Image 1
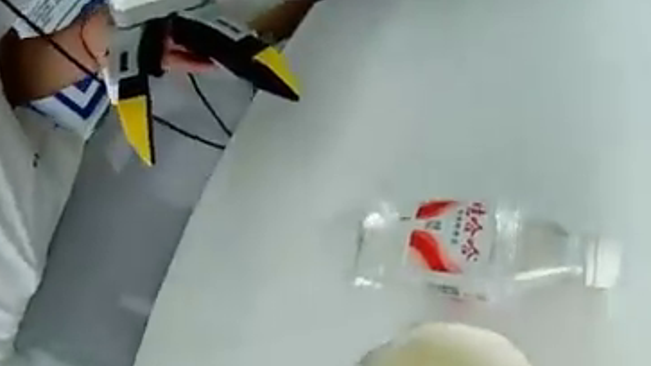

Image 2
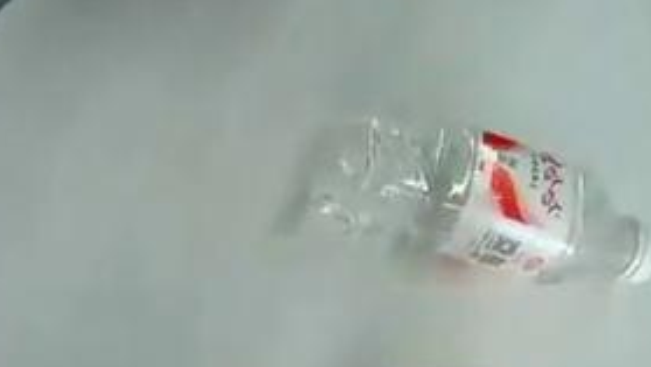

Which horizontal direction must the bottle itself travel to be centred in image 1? left
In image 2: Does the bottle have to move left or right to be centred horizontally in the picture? left
